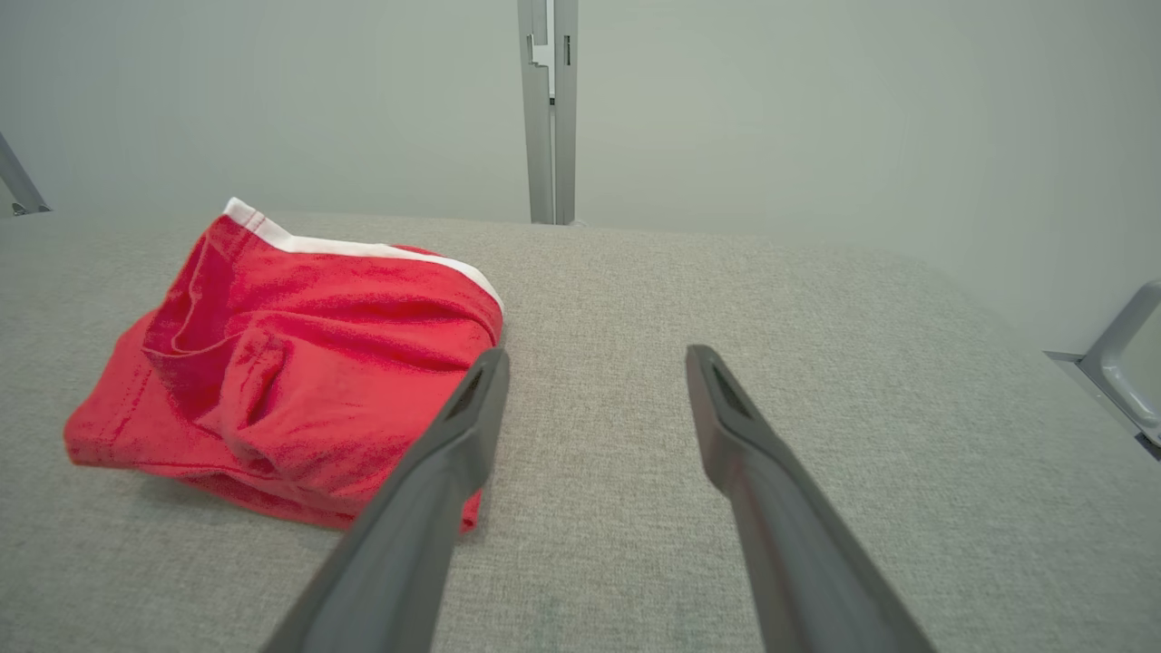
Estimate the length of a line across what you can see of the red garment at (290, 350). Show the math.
True span ≈ 13.5 cm
Opposite edges: (248, 506), (321, 239)
Span in the image = √((321 − 248)² + (506 − 239)²) = 277 px
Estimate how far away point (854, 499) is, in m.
0.202
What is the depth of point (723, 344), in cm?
28.4
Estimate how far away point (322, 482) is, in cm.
15.8
